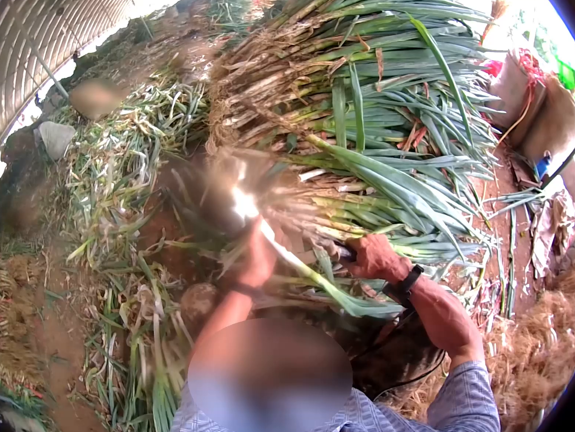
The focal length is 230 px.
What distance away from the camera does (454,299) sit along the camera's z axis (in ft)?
1.025

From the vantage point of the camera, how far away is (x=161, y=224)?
3.419ft

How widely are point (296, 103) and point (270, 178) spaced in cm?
23.6

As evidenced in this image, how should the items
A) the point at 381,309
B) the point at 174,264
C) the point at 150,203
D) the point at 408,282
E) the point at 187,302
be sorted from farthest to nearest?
the point at 150,203 > the point at 174,264 > the point at 381,309 > the point at 187,302 > the point at 408,282

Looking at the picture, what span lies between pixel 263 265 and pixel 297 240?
19.8 centimetres

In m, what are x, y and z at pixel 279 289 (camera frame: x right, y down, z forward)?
(-0.027, 0.278, 0.826)

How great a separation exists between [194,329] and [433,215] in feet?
2.082

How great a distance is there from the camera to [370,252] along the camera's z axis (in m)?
0.409

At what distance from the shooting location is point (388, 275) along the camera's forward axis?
1.253 feet

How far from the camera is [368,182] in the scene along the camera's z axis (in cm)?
55.5

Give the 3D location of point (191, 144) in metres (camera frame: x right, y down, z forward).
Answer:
(-0.599, -0.447, 1.276)

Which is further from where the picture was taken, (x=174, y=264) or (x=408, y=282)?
(x=174, y=264)

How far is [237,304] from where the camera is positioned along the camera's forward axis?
415 mm

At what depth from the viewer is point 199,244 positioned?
100.3 cm

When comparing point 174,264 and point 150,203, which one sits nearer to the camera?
point 174,264

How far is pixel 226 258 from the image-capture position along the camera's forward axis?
930mm

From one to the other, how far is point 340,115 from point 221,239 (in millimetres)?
732

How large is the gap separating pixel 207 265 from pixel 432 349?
36.14 inches

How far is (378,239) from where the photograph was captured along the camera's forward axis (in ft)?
1.421

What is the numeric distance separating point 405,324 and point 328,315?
445 mm

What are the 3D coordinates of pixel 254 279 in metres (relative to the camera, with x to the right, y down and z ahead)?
(-0.065, 0.128, 0.436)

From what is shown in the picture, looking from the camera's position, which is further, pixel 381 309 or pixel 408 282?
pixel 381 309

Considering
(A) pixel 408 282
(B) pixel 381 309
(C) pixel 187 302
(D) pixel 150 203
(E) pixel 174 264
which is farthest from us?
(D) pixel 150 203
